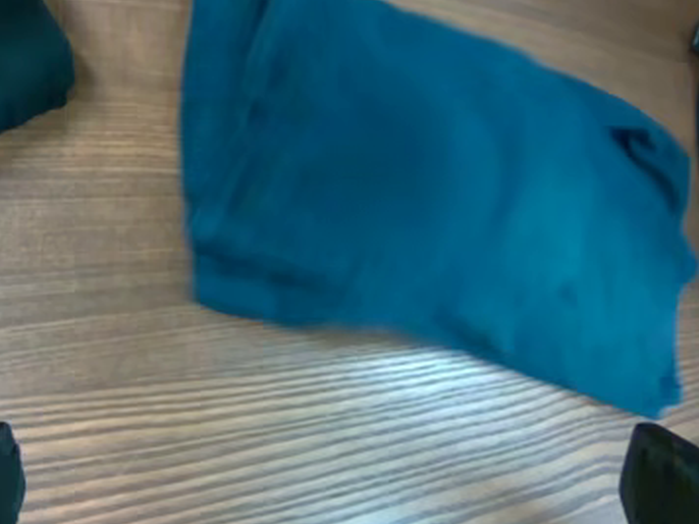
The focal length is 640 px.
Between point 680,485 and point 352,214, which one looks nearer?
point 680,485

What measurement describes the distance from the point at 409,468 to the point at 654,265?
31.2 cm

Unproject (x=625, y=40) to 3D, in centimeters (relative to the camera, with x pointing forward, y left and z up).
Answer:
(63.4, -27.6, 22.3)

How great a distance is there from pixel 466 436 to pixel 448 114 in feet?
0.759

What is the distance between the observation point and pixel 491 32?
0.533 metres

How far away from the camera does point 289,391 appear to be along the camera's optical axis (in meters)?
0.394

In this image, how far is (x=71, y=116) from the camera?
0.345 meters

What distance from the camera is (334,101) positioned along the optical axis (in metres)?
0.418

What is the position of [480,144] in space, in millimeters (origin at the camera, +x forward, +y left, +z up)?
(474, -97, 88)

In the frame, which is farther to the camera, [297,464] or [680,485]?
[297,464]

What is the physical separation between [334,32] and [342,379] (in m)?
0.231

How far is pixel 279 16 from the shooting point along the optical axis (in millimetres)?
401

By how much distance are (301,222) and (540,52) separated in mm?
305

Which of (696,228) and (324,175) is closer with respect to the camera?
(324,175)

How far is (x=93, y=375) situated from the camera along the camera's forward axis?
33.5 centimetres

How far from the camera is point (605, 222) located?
21.72 inches

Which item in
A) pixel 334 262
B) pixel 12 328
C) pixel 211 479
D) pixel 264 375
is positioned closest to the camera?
pixel 12 328

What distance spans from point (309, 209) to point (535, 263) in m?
0.197

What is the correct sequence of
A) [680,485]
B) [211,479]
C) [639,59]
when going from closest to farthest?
1. [680,485]
2. [211,479]
3. [639,59]

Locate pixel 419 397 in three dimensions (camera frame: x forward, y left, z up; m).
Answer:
(0.445, -0.047, -0.092)

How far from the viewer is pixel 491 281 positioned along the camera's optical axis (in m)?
0.479

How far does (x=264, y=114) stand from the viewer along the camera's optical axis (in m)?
0.395

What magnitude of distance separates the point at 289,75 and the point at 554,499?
0.371 m
